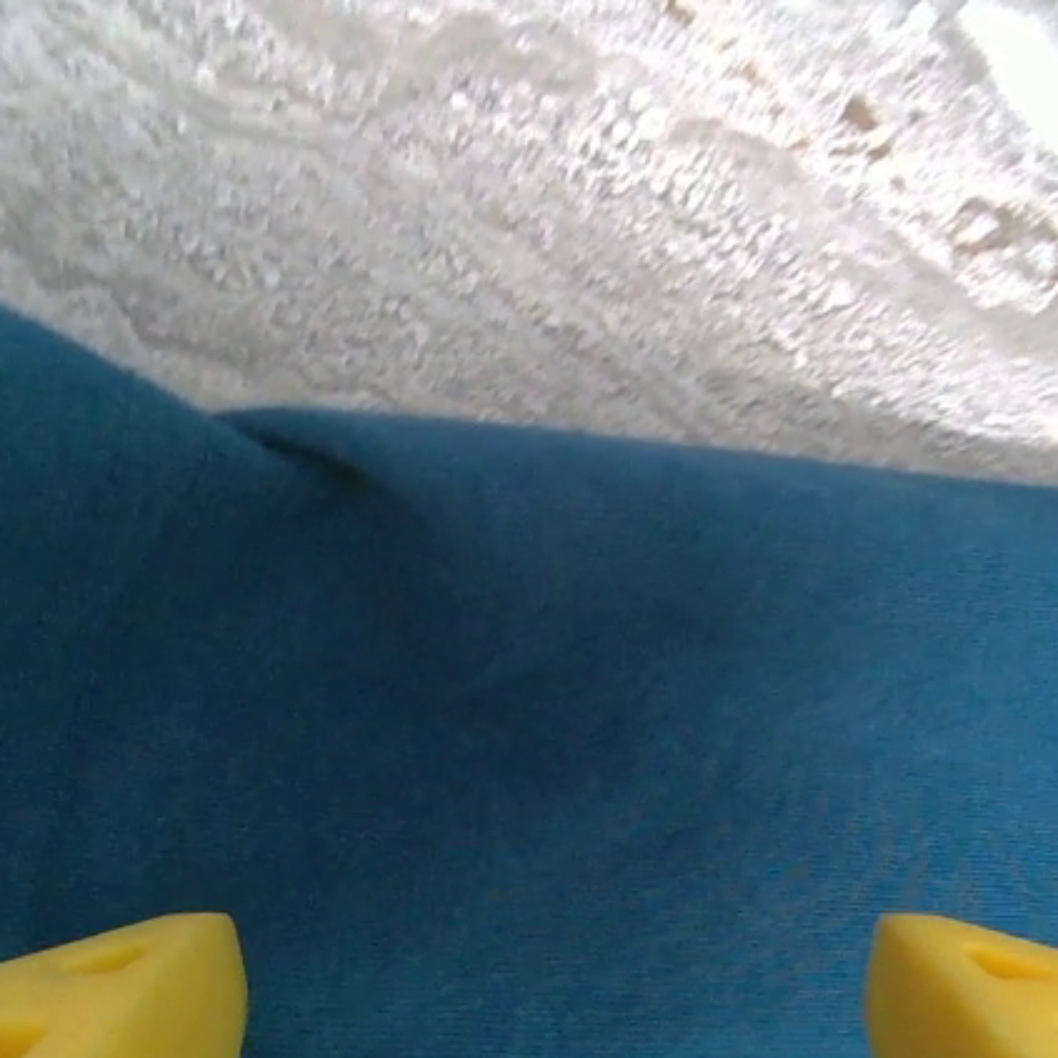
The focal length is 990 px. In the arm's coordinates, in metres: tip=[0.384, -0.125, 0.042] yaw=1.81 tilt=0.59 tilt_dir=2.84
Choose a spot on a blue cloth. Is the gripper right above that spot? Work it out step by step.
Blue cloth: pixel (559, 749)
Where the gripper would land: (491, 912)
Error right in the image ≈ 0.008 m
Error up in the image ≈ 0.019 m
Image right, in the arm's axes = (cos(yaw), sin(yaw)) = (cos(1.81), sin(1.81)) = (-0.237, 0.972)
Image up, in the arm's axes = (-sin(yaw), cos(yaw)) = (-0.972, -0.237)
Move = error right × image right + error up × image up = 0.008 × (-0.237, 0.972) + 0.019 × (-0.972, -0.237) = (-0.020, 0.003) m
New position = tip + move = (0.384, -0.125) + (-0.020, 0.003) = (0.364, -0.122) m
Length of the move = √((-0.020)² + 0.003²) = 0.02022 m
Lined up (within 0.02 m)? 0.02022 ≥ 0.02, so no
